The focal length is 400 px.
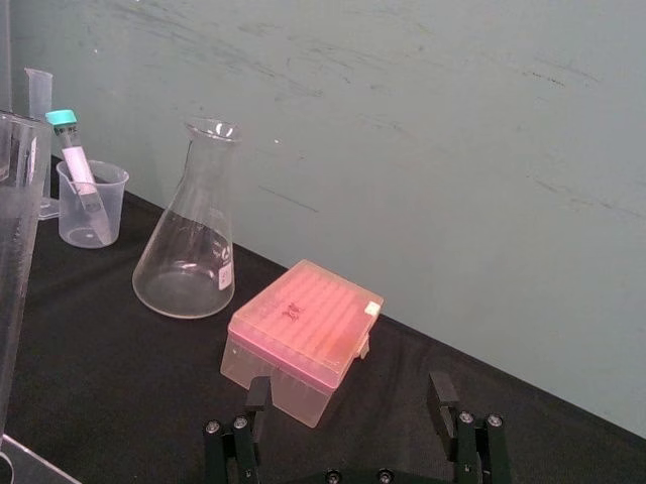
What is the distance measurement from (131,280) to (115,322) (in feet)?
0.18

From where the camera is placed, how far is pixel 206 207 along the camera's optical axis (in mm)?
303

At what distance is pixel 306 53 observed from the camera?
2.061 feet

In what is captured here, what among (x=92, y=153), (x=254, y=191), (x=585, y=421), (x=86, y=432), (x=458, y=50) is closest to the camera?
(x=86, y=432)

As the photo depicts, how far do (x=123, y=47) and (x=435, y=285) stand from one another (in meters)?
0.73

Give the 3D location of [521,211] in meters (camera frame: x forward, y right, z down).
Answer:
(0.596, 0.297, -0.053)

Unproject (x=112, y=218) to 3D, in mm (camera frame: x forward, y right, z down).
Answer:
(372, -199, -26)

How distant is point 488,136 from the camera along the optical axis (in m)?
0.58

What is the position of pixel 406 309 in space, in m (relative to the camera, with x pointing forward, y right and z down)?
(0.717, 0.147, 0.113)

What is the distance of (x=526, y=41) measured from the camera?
52.4 cm

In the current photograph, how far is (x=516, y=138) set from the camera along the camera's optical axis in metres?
0.57

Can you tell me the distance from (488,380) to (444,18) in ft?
1.56

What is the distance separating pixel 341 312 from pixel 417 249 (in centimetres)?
38.6

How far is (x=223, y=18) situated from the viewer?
0.66m

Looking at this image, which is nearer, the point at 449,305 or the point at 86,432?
the point at 86,432

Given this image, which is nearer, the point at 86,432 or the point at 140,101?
the point at 86,432

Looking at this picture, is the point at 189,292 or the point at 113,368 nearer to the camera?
the point at 113,368

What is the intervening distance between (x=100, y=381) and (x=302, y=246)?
19.93 inches

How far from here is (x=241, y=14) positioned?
0.64 meters

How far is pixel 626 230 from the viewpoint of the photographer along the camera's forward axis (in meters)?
0.56

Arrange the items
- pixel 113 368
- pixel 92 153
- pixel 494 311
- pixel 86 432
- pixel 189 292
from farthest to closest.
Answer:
pixel 92 153, pixel 494 311, pixel 189 292, pixel 113 368, pixel 86 432

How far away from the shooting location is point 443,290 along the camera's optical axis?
0.68 meters

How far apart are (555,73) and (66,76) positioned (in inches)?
35.44
